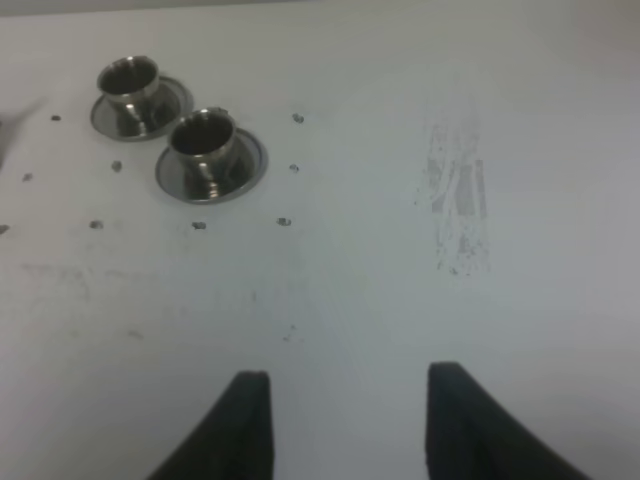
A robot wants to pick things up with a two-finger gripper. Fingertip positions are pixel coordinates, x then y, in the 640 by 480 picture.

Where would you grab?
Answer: [[96, 113], [179, 86]]

